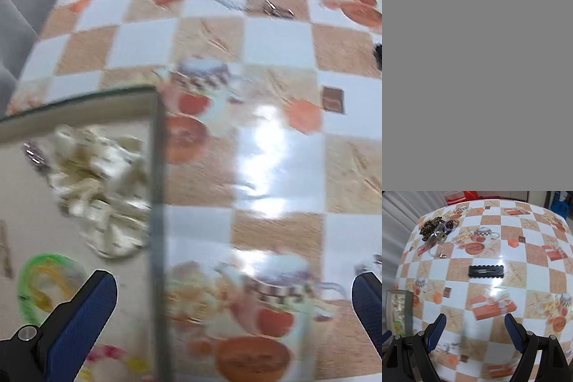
### Give an estimate of the distance between the shallow jewelry box at column 70, row 107 and the cream dotted scrunchie at column 101, row 181.
A) 2 cm
B) 1 cm
C) 8 cm
D) 4 cm
C

### Next, the distance between the point at column 107, row 92 and the silver clip at column 34, row 156.
A) 10 cm
B) 17 cm
C) 28 cm
D) 6 cm
A

### Compute the norm of the vector from the point at column 171, row 152 to the point at column 315, row 166.
A) 11 cm
B) 20 cm
A

